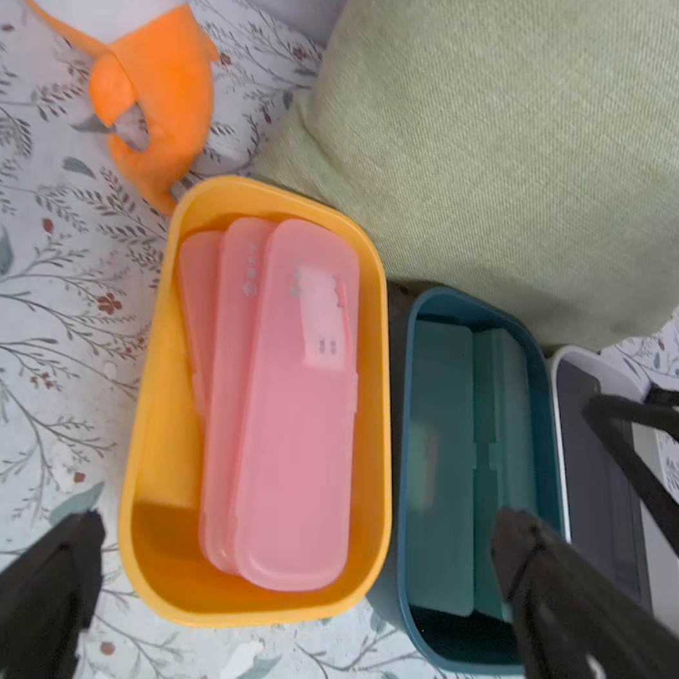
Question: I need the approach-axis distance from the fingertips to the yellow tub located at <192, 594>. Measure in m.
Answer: 0.071 m

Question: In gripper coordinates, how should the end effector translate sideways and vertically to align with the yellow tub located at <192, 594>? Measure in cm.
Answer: 6.0 cm to the left, 14.3 cm down

